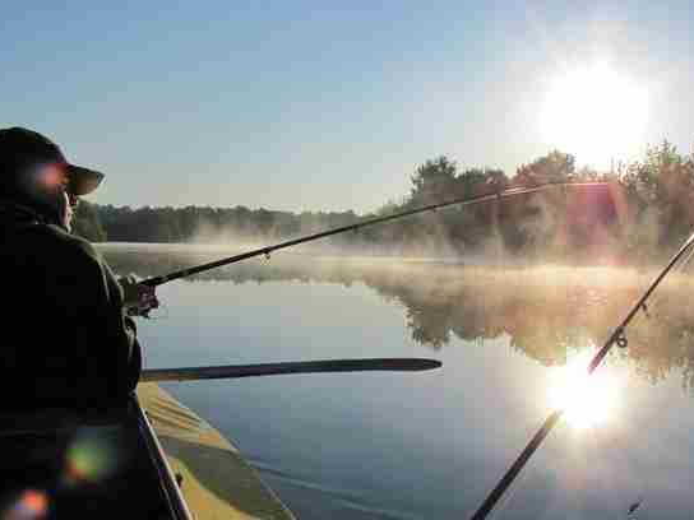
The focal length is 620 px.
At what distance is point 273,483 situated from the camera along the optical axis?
5.08m

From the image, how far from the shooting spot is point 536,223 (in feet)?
141

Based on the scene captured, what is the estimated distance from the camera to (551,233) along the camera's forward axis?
41986 mm

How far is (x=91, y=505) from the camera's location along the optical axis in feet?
6.41

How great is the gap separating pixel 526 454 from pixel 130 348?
150 centimetres

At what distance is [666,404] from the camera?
318 inches

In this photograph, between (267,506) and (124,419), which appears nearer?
(124,419)

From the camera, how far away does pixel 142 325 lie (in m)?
15.1

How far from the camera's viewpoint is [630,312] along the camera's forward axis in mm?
3553

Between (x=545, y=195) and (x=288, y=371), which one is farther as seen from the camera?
(x=545, y=195)

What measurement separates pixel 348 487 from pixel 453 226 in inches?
1985

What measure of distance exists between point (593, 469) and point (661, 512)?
87 centimetres

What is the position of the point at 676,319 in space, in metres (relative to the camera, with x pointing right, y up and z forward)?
(8.54, -1.54, 16.11)

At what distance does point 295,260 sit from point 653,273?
113ft

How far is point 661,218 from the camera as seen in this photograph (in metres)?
33.9

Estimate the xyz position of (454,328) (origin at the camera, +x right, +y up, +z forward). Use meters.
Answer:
(2.58, -1.63, 14.80)

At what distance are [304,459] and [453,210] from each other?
49324 millimetres

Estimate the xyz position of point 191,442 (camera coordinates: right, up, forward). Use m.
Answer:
(-1.24, -1.47, 4.91)

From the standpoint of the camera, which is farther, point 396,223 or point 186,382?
point 396,223

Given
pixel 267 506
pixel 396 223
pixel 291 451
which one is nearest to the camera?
pixel 267 506

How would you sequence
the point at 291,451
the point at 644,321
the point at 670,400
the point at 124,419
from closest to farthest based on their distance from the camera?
the point at 124,419 → the point at 291,451 → the point at 670,400 → the point at 644,321

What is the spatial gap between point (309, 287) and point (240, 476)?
73.2ft

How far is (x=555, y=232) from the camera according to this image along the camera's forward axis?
136ft
